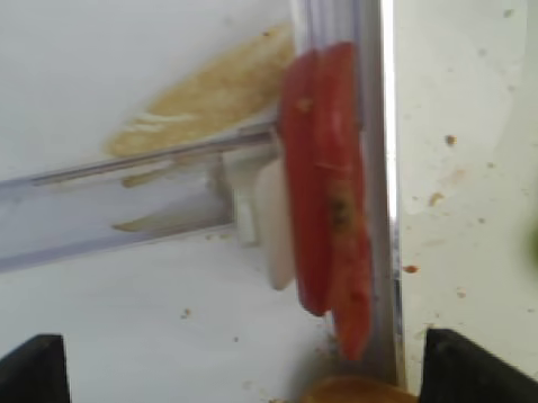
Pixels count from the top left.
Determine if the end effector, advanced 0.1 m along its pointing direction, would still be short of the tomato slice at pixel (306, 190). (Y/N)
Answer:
N
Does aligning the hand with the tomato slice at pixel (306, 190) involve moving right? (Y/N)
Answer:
Y
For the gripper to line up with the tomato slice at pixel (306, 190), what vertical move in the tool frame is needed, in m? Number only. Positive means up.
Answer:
0.027
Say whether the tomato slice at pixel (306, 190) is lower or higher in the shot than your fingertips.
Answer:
higher
